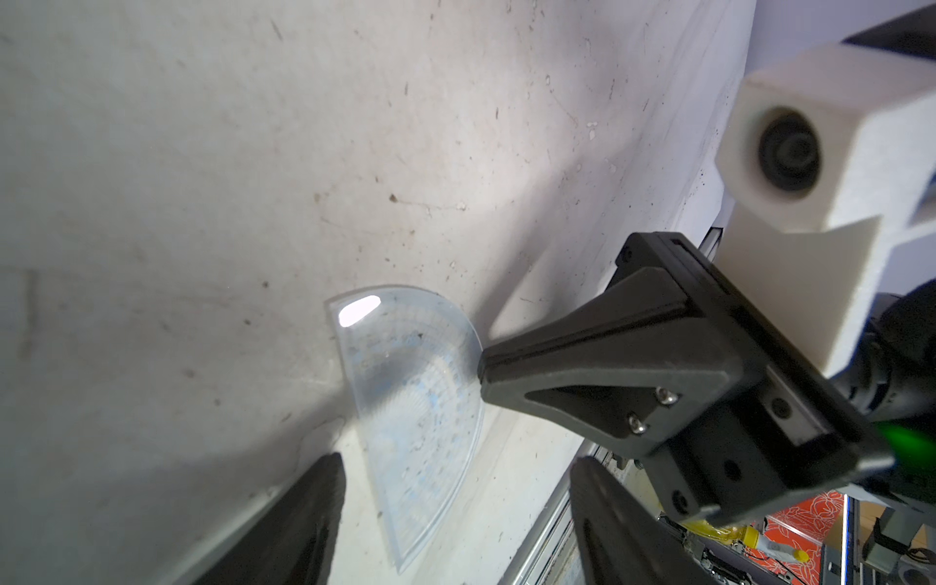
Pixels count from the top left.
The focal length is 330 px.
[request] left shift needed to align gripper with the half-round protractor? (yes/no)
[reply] Yes.
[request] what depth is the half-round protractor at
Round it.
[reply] Approx. 12cm.
